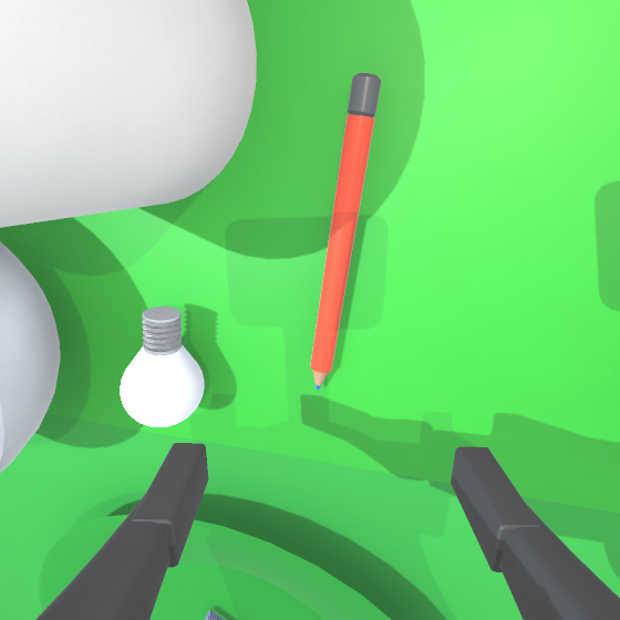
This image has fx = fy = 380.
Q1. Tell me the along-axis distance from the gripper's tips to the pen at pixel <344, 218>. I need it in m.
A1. Around 0.029 m.

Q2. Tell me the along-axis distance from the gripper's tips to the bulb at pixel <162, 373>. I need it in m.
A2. Around 0.030 m.

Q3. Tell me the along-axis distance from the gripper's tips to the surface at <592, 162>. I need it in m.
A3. Around 0.020 m.

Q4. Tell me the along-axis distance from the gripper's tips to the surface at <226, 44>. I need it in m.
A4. Around 0.021 m.

